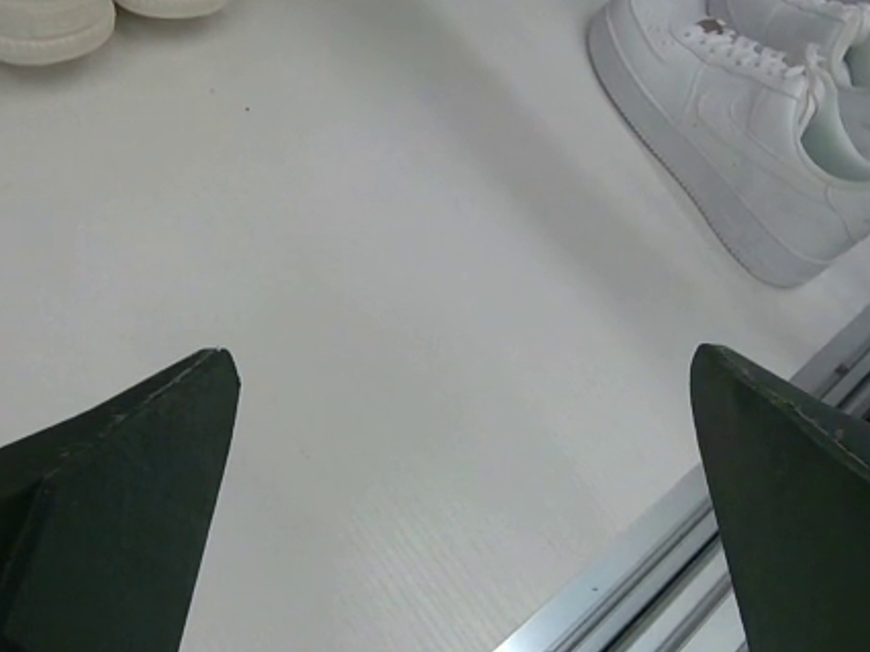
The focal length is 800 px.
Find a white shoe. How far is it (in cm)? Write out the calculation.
Position in the image: (746, 129)
Opposite edges: (672, 171), (816, 57)
Size in the image = sqrt((816 - 672)^2 + (171 - 57)^2) = 184 px
Actual size: about 12.5 cm
Depth = focal length * actual size / size in the image = 800 * 12.5 / 184 = 54.3 cm
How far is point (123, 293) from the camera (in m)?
0.40
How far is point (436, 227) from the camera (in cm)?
49.8
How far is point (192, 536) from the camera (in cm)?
12.6
